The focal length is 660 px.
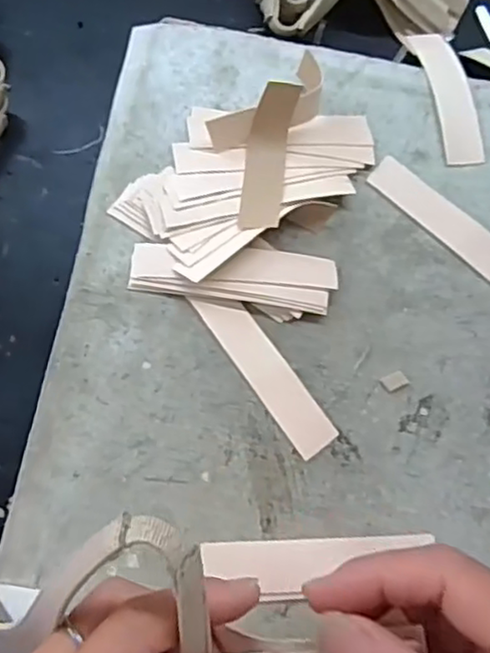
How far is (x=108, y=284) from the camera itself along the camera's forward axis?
0.30 metres

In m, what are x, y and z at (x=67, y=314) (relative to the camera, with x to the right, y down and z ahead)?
(-0.081, -0.006, 0.293)

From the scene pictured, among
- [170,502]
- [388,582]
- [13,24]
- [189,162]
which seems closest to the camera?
[388,582]

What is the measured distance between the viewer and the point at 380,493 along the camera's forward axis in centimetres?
29.8

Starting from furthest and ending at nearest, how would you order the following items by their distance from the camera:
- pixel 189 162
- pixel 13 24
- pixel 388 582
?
pixel 13 24 > pixel 189 162 > pixel 388 582

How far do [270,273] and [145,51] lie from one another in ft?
0.45

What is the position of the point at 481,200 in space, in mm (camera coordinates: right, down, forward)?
(109, -61, 335)

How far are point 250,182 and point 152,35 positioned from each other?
0.10 m

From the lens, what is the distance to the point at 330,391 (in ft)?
1.00

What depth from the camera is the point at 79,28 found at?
36.1cm

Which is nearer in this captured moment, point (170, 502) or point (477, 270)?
point (170, 502)

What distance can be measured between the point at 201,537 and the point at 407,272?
150 mm

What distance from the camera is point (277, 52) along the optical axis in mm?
338

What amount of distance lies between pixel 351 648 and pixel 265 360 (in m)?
0.12

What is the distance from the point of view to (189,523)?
0.28m

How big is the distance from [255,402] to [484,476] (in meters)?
0.10

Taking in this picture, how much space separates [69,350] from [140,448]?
0.173ft

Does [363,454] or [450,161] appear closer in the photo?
[363,454]

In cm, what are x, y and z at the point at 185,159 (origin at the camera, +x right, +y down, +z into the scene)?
(-3.0, -8.2, 31.7)

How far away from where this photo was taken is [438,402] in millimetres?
310

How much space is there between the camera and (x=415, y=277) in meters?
0.32

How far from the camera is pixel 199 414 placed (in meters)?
0.29

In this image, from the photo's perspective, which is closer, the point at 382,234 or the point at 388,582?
the point at 388,582
